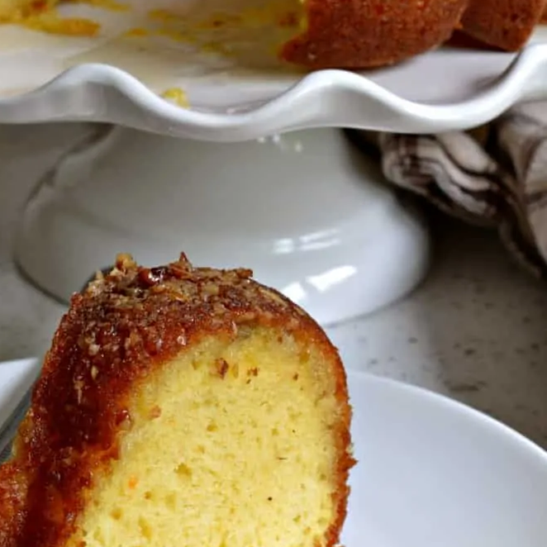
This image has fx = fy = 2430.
Input: Please report the distance between the lens and the yellow cake crumb at 62,26. Measure in centimetres.
Output: 76.4 centimeters
Input: What's the straight distance from the bundt cake at 165,467 over to the cake stand pedestal at 228,216, in centimetres?
Output: 19.1 centimeters
Input: What is the length of the yellow cake crumb at 62,26 at its widest or tallest, whichever is longer, in centimetres?
Output: 2.4 centimeters
Input: How long is the cake stand pedestal at 228,216 please, in centimetres?
Output: 13.1 centimeters
Input: Is the bundt cake at 165,467 nearer to the camera than the beige napkin at 482,177, or the other way round?
Output: the bundt cake
Input: Q: distance between the beige napkin at 482,177 and the yellow cake crumb at 62,26, in centimetres?
Output: 15.3 centimeters
